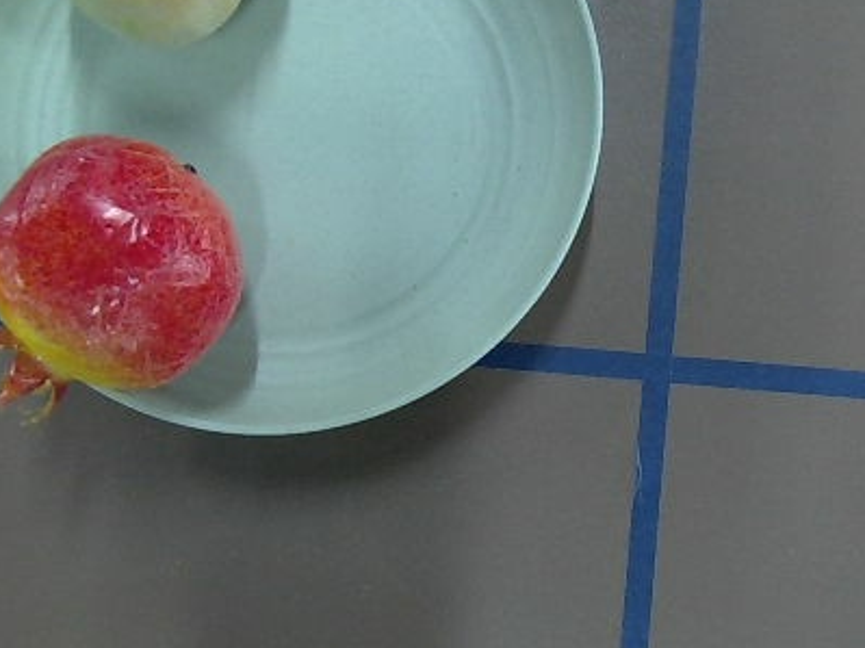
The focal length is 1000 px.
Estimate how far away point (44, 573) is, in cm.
36.8
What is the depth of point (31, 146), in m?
0.362
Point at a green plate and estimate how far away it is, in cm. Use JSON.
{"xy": [391, 113], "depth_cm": 37.3}
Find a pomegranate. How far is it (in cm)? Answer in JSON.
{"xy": [111, 265], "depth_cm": 29.6}
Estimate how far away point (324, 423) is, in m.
0.346
